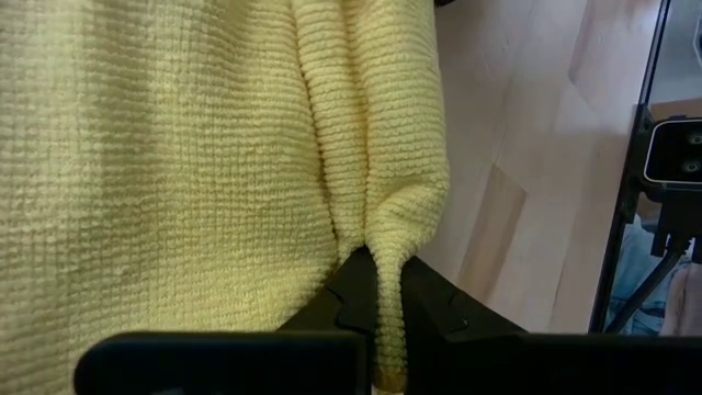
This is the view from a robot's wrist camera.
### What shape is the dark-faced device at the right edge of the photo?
It looks like a rectangle with rounded corners.

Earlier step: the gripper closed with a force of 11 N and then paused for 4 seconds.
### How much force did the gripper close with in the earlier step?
11 N

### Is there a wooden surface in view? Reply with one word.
Yes

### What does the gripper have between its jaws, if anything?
A piece of yellow cloth

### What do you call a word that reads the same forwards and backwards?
A palindrome

